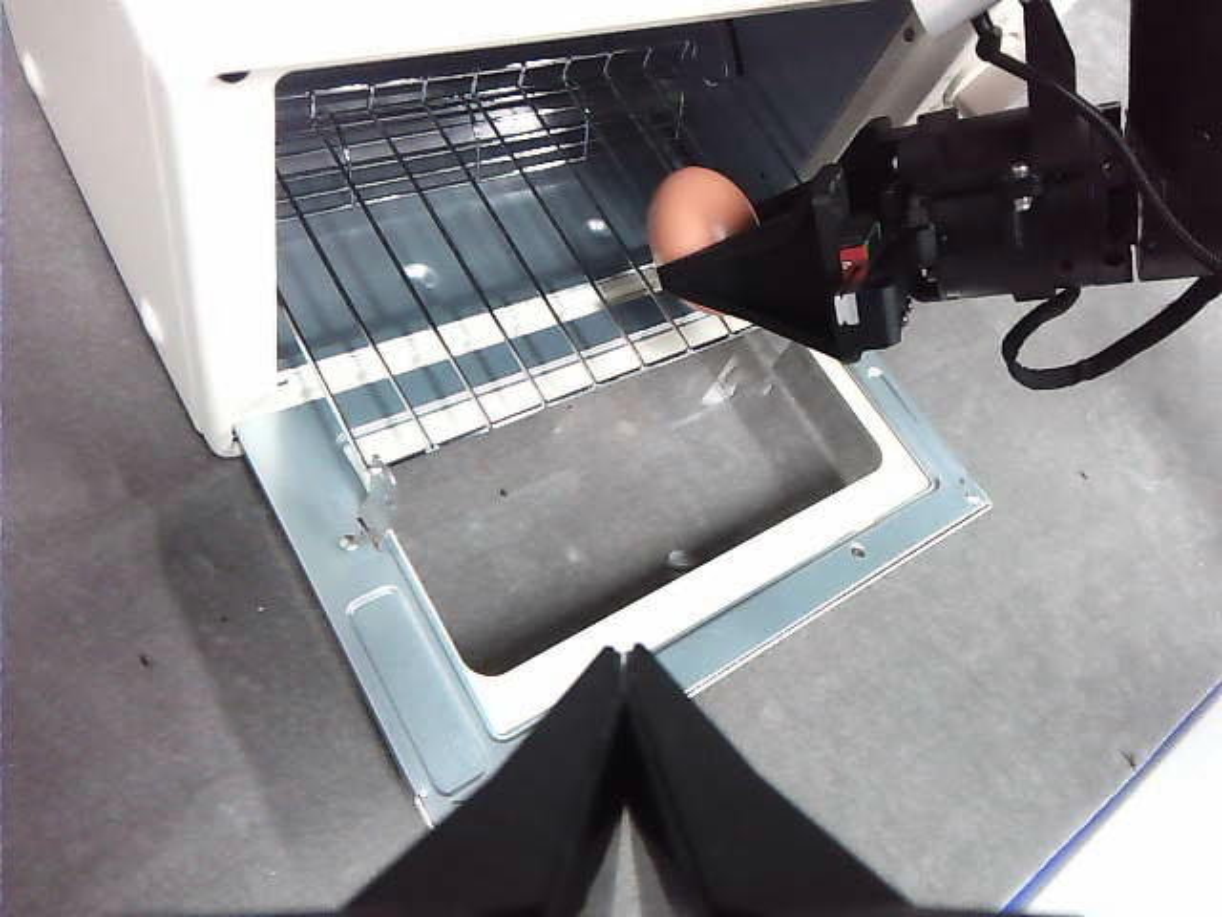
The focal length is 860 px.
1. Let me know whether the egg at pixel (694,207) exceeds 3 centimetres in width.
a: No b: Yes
b
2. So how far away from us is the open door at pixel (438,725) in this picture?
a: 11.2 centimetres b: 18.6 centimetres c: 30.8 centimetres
c
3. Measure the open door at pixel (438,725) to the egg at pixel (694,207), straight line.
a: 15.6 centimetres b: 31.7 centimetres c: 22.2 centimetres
c
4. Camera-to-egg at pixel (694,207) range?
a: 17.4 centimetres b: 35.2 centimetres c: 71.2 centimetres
b
